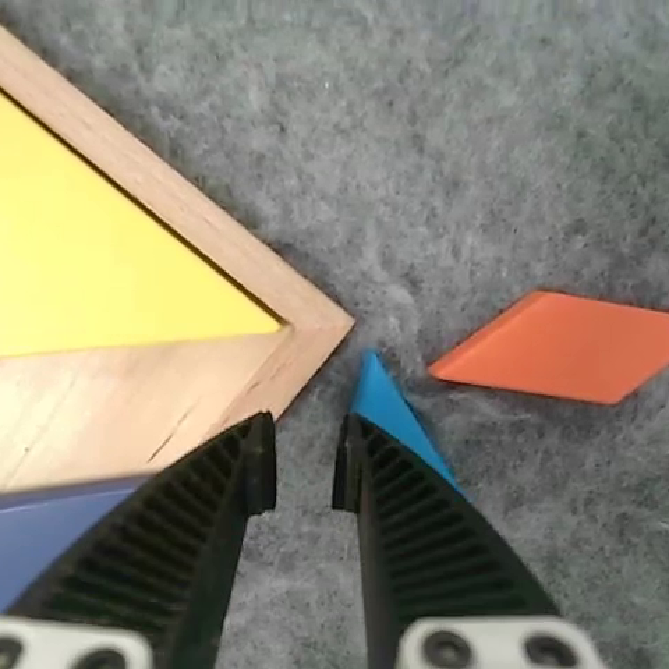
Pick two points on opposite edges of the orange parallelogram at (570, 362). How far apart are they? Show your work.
True span ~ 2.5 cm
Edge pixels: (565, 399), (580, 297)
Span in the image = sqrt((580 - 565)**2 + (399 - 297)**2) = 103 px
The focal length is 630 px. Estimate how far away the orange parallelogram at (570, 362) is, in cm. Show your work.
Distance = focal length * true span / span in the image = 630 * 2.5 / 103 = 15.3 cm
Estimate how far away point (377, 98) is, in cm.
15.2
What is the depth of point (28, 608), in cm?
7.7
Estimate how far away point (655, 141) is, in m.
0.16
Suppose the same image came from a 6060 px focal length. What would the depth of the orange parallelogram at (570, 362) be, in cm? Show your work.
Distance = focal length * true span / span in the image = 6060 * 2.5 / 103 = 147.1 cm
